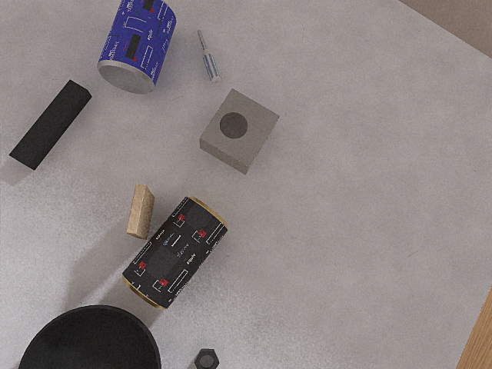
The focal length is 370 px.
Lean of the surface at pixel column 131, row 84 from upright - 0°
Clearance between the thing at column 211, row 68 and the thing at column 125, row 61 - 3.4 centimeters
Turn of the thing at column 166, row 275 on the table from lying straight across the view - 53°
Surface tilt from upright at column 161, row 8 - 52°
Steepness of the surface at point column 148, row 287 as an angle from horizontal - 7°
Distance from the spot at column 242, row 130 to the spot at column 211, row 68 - 10.3 centimeters
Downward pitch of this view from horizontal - 76°
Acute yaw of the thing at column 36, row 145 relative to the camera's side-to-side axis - 60°
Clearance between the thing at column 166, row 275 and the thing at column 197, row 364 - 6.5 centimeters
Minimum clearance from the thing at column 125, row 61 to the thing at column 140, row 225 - 13.6 centimeters
